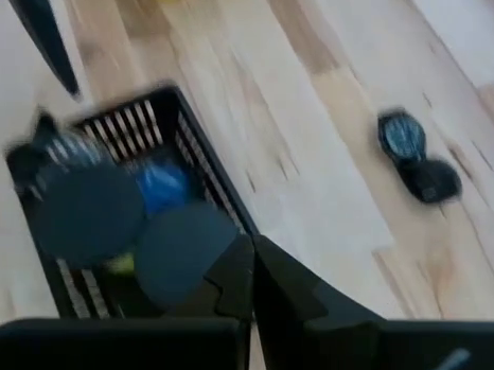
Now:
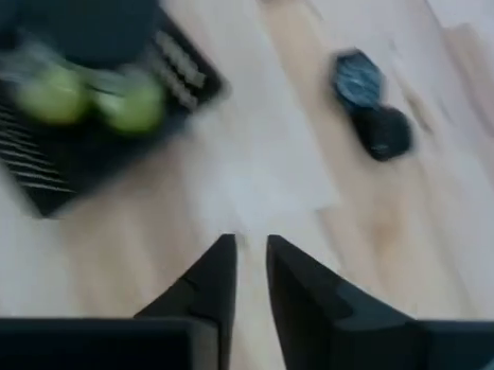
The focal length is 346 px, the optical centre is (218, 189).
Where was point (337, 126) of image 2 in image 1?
[386, 175]
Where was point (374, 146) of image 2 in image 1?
[423, 193]
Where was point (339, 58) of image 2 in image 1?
[384, 117]
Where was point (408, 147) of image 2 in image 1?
[454, 193]
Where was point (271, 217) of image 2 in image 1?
[333, 259]
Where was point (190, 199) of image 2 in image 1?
hidden
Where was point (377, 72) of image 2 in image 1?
[420, 127]
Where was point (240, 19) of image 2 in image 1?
[294, 87]
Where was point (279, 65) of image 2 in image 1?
[330, 124]
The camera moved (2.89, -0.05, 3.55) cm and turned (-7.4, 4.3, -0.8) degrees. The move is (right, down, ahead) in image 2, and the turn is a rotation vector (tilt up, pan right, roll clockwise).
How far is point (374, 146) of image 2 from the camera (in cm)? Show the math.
Match in image 1: (423, 193)
Lens distortion: small
Corrected for the turn = (423, 193) rotated by (7.4, -4.3, 0.8) degrees = (391, 151)
Disparity in x = 391 - 374 = 17 px
Pixels from centre = 391 - 218 = 173 px
Depth = (focal length · move right - pixels from centre · move ahead) / disparity = (346 · 2.89 - 173 · 3.55) / 17 = (999.94 - 614.15) / 17 = 385.79 / 17 = 22.7 cm
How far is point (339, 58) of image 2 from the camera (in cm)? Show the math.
Match in image 1: (384, 117)
Lens distortion: small
Corrected for the turn = (384, 117) rotated by (7.4, -4.3, 0.8) degrees = (360, 74)
Disparity in x = 360 - 339 = 21 px
Pixels from centre = 360 - 218 = 142 px
Depth = (focal length · move right - pixels from centre · move ahead) / disparity = (346 · 2.89 - 142 · 3.55) / 21 = (999.94 - 504.1) / 21 = 495.84 / 21 = 23.6 cm
